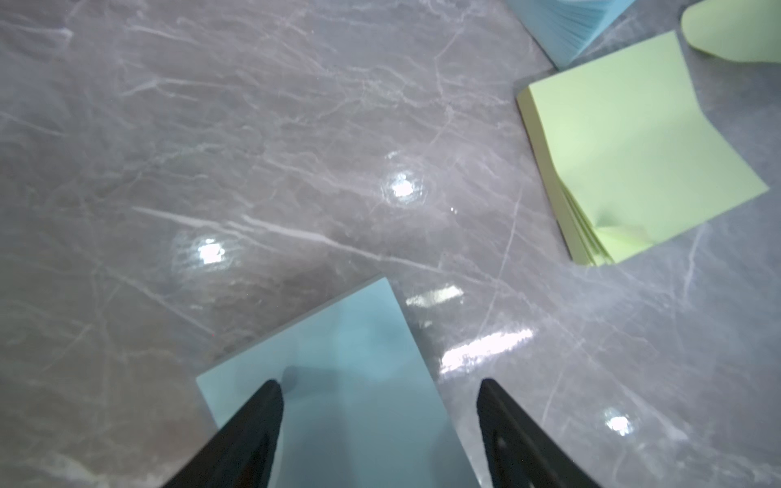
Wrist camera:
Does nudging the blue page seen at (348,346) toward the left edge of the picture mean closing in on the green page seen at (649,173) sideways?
No.
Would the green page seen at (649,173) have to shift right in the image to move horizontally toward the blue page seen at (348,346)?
No.
